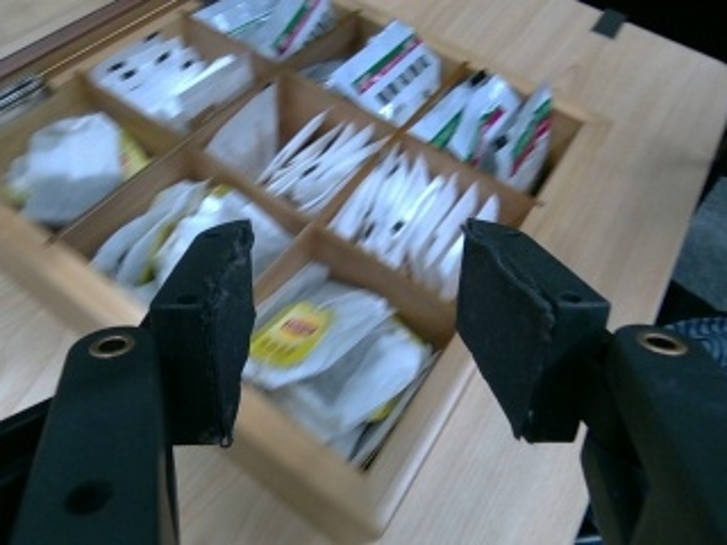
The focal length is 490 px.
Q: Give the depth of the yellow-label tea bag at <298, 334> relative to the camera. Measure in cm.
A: 17.9 centimetres
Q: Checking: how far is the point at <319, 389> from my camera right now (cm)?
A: 16.9 centimetres
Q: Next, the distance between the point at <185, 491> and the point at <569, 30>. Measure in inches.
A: 18.3 inches
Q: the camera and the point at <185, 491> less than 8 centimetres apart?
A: no
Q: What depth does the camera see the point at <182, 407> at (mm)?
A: 75 millimetres
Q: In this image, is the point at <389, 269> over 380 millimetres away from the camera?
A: no
